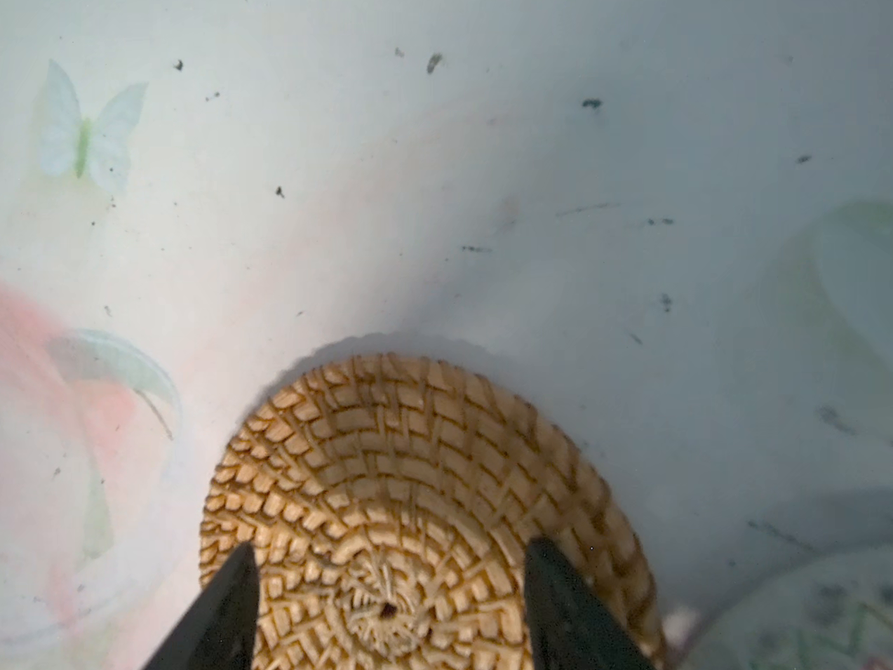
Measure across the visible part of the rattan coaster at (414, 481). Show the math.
Physical span: about 10.4 cm
Edges: (201, 525), (630, 525)
Apparent span = 630 - 201 = 429 px
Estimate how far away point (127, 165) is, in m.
0.135
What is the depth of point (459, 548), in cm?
9.9
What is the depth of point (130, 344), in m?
0.137
